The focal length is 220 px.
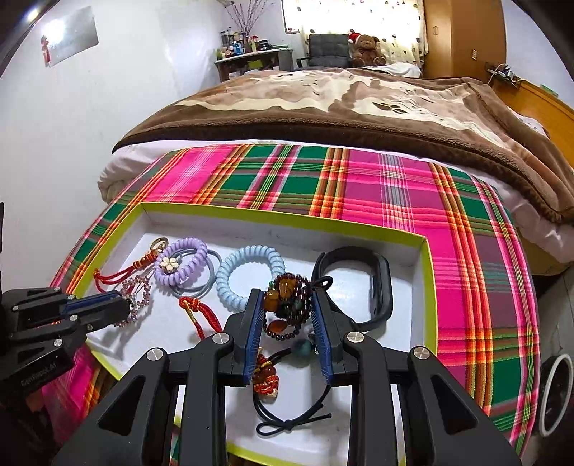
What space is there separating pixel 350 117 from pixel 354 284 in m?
0.471

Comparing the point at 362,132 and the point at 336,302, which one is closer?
the point at 336,302

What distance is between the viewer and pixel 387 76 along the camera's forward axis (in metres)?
1.117

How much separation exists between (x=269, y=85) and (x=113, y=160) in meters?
0.757

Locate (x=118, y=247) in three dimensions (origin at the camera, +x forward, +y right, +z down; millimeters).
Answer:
(184, -176, 8)

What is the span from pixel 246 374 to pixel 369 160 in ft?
0.875

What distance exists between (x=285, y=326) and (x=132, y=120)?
67.95 inches

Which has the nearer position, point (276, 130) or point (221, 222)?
point (221, 222)

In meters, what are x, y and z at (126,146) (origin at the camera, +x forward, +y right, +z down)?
(0.528, -0.511, -0.303)

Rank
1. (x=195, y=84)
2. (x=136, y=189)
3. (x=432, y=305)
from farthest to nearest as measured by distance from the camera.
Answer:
(x=195, y=84)
(x=136, y=189)
(x=432, y=305)

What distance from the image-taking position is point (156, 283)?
0.555 feet

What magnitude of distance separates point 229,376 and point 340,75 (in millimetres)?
1457

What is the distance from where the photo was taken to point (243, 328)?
0.085 m

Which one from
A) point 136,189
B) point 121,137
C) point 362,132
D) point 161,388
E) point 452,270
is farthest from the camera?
point 121,137

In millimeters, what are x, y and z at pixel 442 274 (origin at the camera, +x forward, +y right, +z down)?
(144, 126, 27)

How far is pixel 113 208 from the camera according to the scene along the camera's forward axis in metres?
0.265

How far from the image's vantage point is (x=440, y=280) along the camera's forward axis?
0.141 m

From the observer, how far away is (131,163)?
49.4 centimetres

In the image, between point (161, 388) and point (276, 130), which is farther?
point (276, 130)

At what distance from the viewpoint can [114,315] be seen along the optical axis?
117 millimetres

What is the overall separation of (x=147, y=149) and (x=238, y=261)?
54.7cm

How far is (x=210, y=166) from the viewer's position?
0.958ft

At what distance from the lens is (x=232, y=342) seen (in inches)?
2.99
